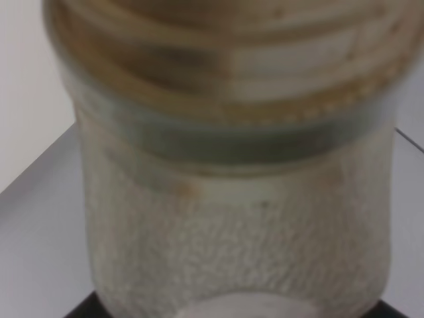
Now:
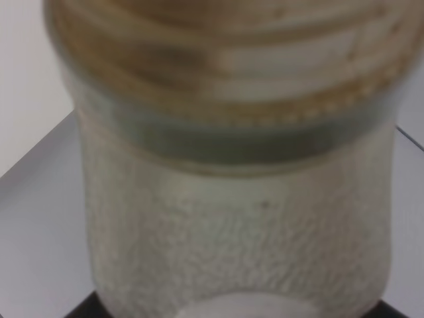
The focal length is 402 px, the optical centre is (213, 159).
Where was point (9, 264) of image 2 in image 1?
[13, 275]
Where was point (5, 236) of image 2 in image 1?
[9, 247]
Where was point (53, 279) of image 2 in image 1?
[57, 290]
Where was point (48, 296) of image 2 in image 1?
[51, 307]
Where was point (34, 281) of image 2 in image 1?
[37, 291]
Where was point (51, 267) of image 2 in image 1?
[54, 278]
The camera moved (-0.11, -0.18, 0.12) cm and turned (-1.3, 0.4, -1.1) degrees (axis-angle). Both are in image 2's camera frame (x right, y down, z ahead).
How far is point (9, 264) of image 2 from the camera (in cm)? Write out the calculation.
Match in image 1: (13, 275)
Lens distortion: small
Corrected for the turn = (13, 275) rotated by (1.3, -0.4, 1.1) degrees = (9, 262)
Disparity in y = 262 - 264 = -2 px, too small to triangulate
Estimated depth ≈ 35.0 cm
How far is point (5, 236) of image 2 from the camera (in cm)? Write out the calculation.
Match in image 1: (9, 247)
Lens distortion: small
Corrected for the turn = (9, 247) rotated by (1.3, -0.4, 1.1) degrees = (5, 234)
Disparity in y = 234 - 236 = -2 px, too small to triangulate
Estimated depth ≈ 30.9 cm
